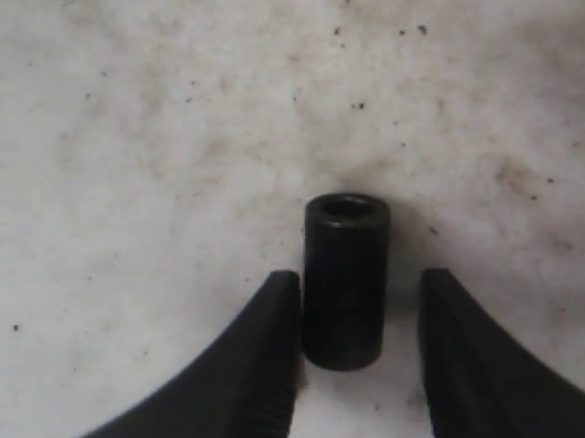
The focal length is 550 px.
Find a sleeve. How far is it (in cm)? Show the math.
Pixel: (346, 249)
Edges: (342, 371), (348, 193)
Span in pixels = sqrt((348 - 342)**2 + (371 - 193)**2) = 178 px
Physical span ~ 3.7 cm
Depth = focal length * physical span / span in pixels = 550 * 3.7 / 178 = 11.4 cm
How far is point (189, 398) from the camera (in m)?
0.070
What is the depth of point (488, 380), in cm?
7.6
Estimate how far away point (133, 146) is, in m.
0.127
